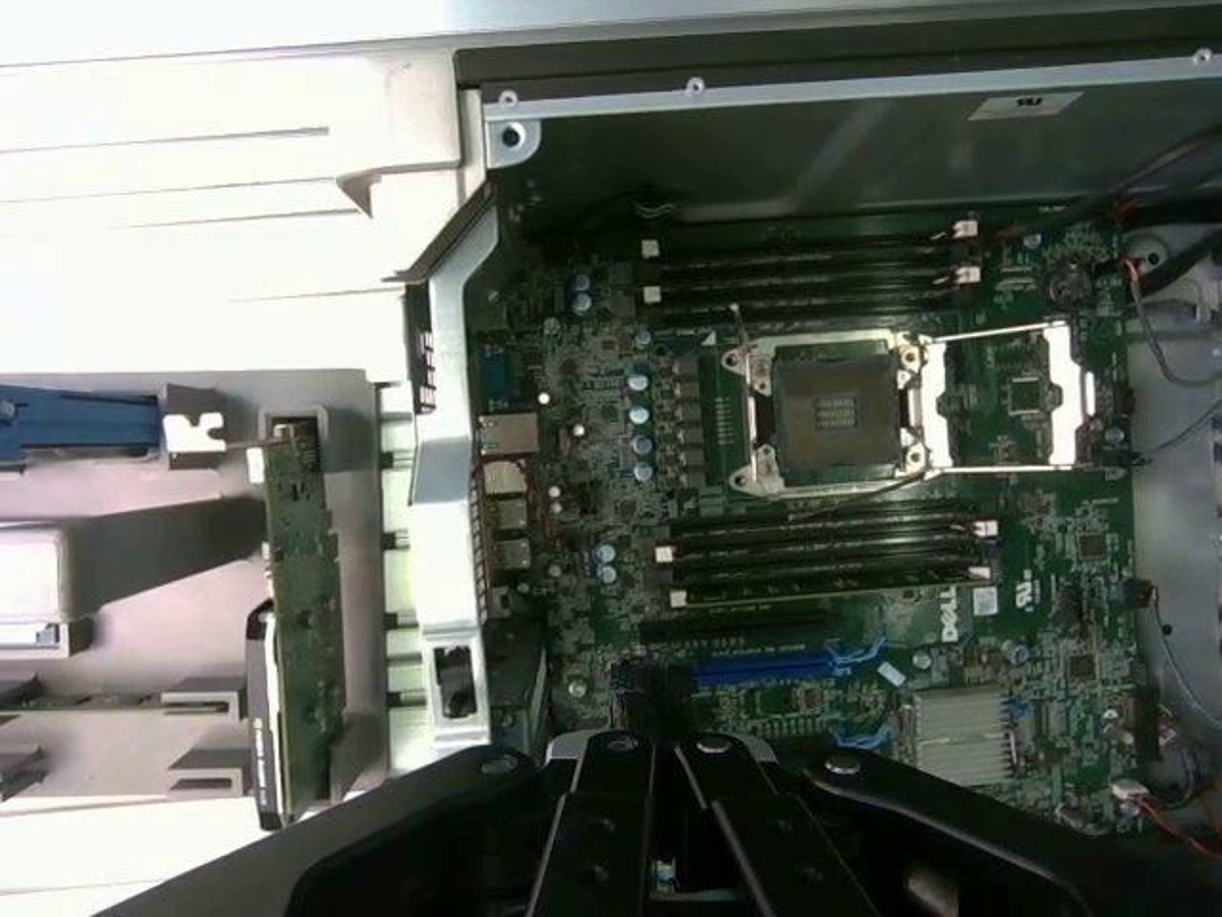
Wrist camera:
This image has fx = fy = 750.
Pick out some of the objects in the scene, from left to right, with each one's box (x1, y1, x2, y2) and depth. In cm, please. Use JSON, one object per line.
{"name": "green circuit board card", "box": [248, 418, 346, 827], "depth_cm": 30.2}
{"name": "green computer motherboard", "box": [472, 210, 1146, 833], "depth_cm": 35.2}

